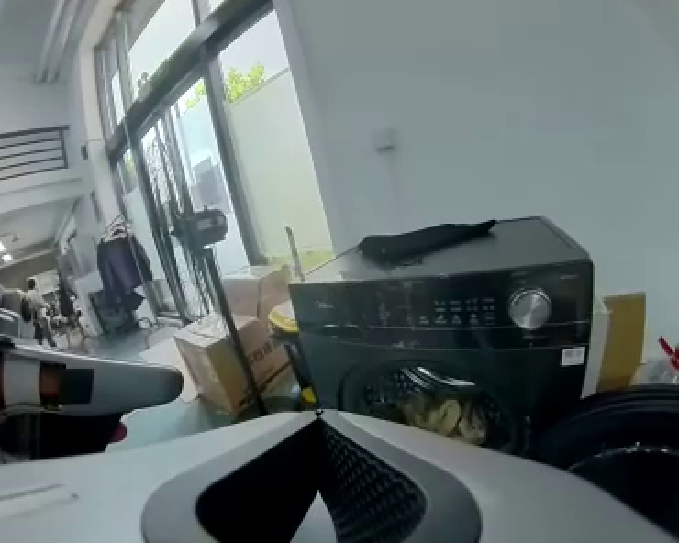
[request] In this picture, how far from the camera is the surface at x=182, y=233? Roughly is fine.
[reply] 3 ft
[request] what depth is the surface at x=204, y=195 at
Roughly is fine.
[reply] 7 ft
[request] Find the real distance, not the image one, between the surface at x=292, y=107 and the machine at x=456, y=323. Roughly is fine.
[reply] 5 ft
